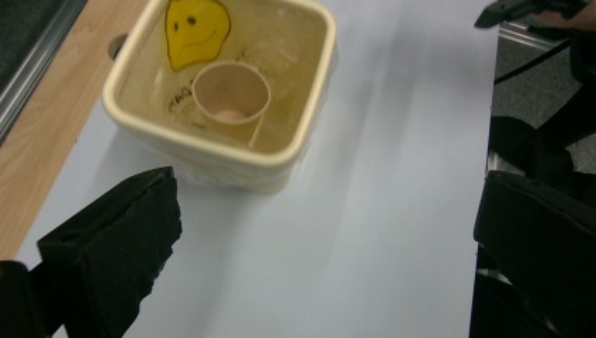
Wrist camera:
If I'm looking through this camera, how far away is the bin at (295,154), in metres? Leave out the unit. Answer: 0.228
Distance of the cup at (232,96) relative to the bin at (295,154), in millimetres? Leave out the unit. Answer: 174
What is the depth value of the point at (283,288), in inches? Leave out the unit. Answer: 13.3
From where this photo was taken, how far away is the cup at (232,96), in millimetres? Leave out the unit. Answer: 365
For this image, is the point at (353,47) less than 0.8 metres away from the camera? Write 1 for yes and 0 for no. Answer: 1
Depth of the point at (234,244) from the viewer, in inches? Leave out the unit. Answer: 13.7
